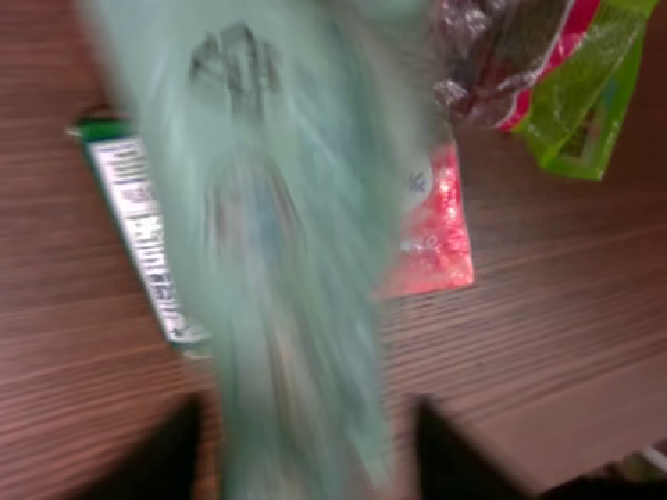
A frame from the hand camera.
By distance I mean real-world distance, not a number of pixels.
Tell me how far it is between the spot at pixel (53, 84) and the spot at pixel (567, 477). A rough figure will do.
around 524 mm
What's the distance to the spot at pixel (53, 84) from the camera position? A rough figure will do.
around 154 mm
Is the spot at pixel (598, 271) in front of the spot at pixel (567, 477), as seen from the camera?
yes
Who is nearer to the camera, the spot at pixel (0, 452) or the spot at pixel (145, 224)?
the spot at pixel (145, 224)
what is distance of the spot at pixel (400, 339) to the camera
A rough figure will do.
around 277 mm
